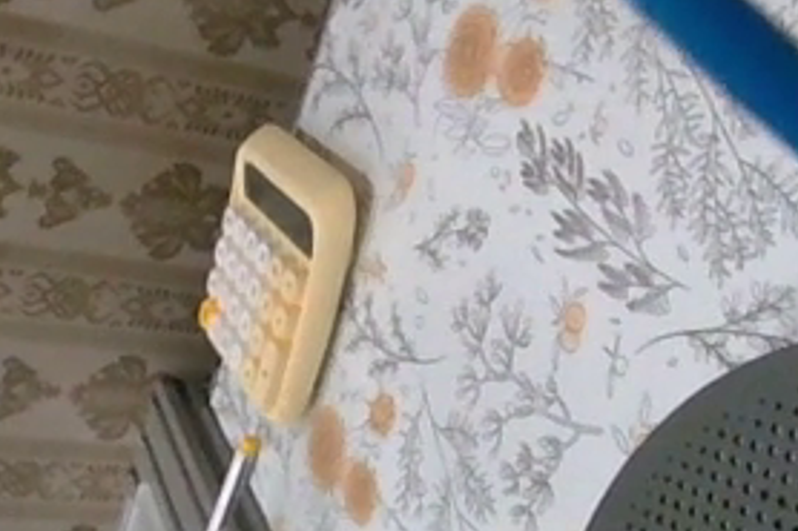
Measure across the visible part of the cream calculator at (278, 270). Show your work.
Actual size ≈ 12.7 cm
Edges: (249, 397), (306, 151)
Apparent size = √((306 - 249)² + (397 - 151)²) = 253 px
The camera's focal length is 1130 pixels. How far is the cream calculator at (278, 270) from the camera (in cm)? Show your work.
Depth = focal length · actual size / apparent size = 1130 · 12.7 / 253 = 56.7 cm
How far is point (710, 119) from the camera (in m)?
0.349
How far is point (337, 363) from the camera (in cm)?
54.3
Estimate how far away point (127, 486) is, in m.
0.800
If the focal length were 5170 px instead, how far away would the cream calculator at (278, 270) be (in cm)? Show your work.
Depth = focal length · actual size / apparent size = 5170 · 12.7 / 253 = 259.5 cm
